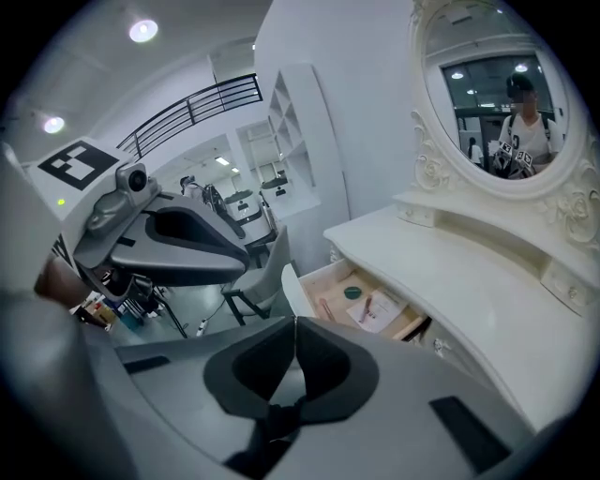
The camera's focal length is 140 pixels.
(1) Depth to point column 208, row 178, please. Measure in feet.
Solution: 10.8
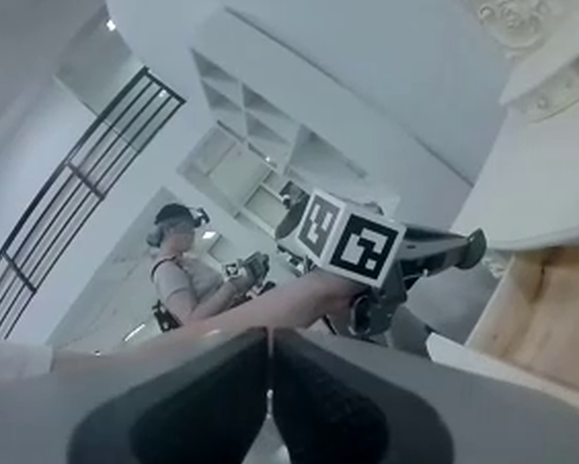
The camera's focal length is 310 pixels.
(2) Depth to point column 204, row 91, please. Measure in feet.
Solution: 5.4
